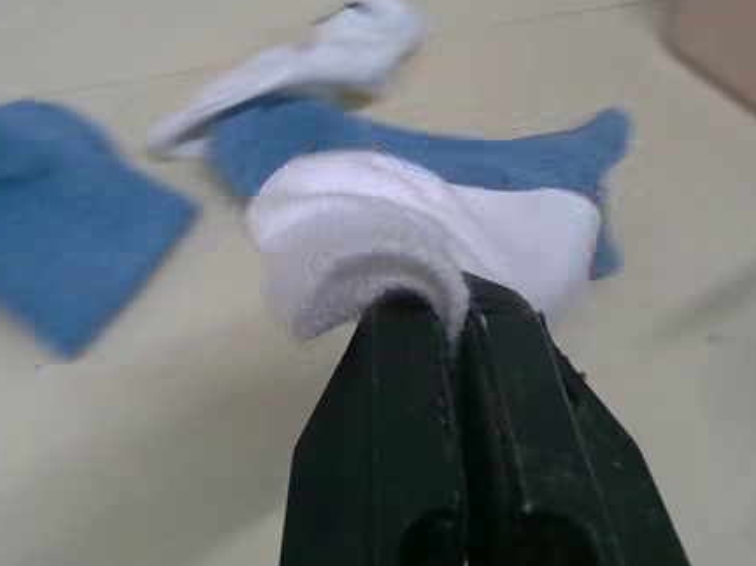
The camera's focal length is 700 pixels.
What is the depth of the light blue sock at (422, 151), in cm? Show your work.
Actual span ≈ 18.4 cm
Edges: (209, 145), (619, 157)
Apparent span = √((619 − 209)² + (157 − 145)²) = 410 px
Distance = focal length × actual span / apparent span = 700 × 18.4 / 410 = 31.4 cm
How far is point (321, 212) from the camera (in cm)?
10.1
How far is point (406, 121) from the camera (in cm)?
34.9
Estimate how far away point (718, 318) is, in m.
0.33
